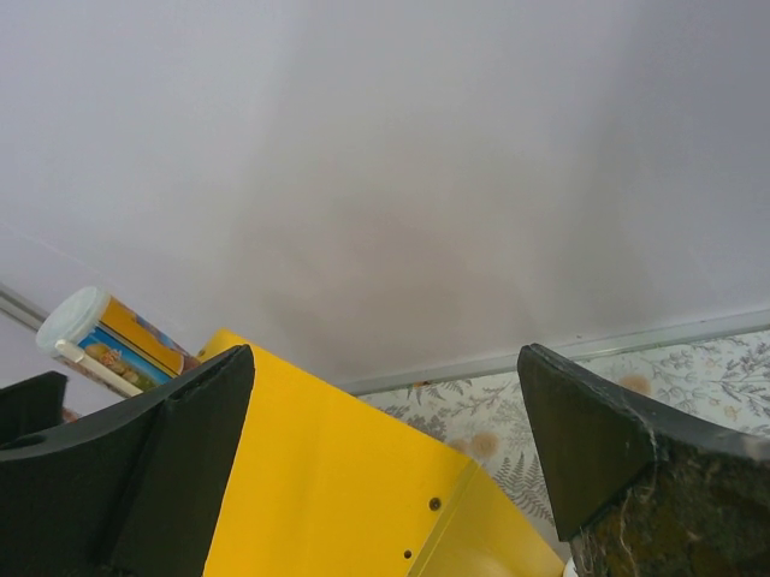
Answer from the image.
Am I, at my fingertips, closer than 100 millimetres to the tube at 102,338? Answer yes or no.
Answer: no
